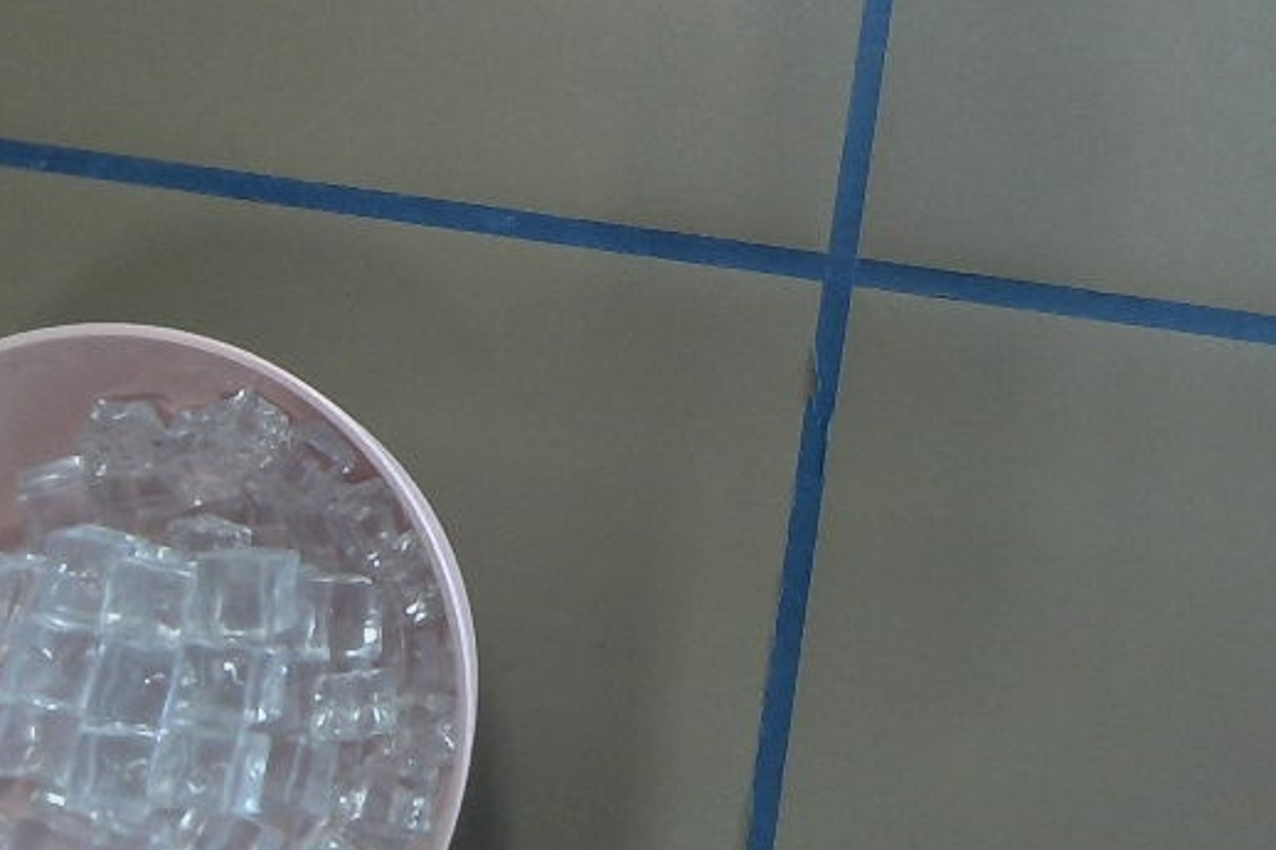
How do I get the ice at (131, 683) to the location of the pink bowl at (23, 388)? Answer in camera directions: left/right, up/down, forward/back. (Unit: cm) Positive means right and up and forward. Format: JSON
Answer: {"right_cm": -2.9, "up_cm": 8.6, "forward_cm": -0.4}
Would the ice turn out too wide for fingers spreading to 1 centimetre? Format: JSON
Answer: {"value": true}
